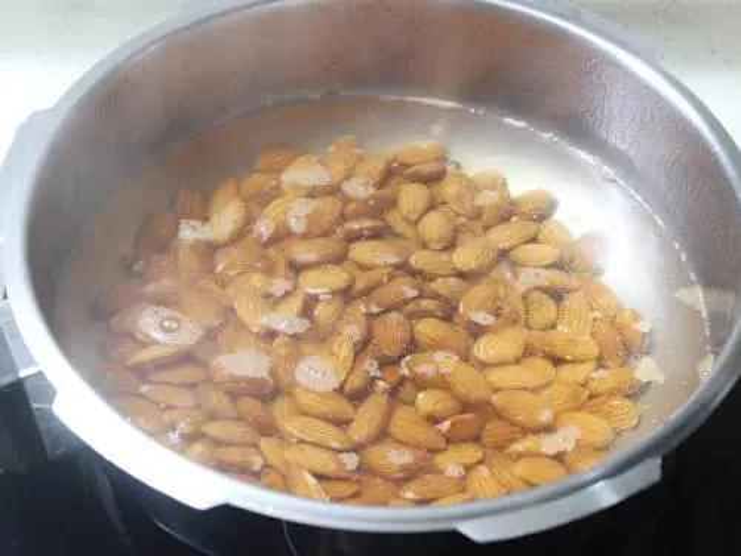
The longest visible dimension of the pile of almond @ x=375, y=332 is 0.177 m.
Physically, the almond @ x=396, y=460 is about 0.021 m in length.
In the real scene, the almond @ x=396, y=460 and the pile of almond @ x=375, y=332 are separated by 0.053 m, point to point.
